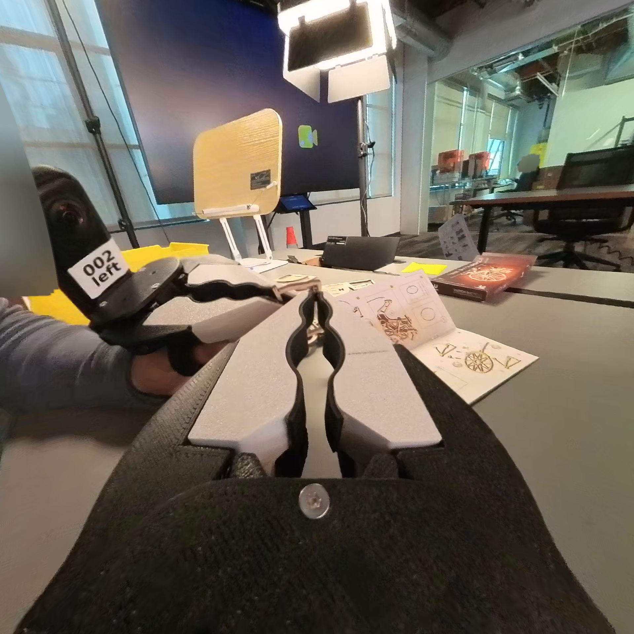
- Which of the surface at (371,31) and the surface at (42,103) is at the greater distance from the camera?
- The surface at (42,103).
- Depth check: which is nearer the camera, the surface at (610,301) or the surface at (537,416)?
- The surface at (537,416).
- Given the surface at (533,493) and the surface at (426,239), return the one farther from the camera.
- The surface at (426,239).
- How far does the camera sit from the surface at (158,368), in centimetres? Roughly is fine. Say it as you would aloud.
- Twenty-two centimetres.
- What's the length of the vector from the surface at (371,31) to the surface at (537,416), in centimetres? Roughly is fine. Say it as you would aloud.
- Sixty-seven centimetres.
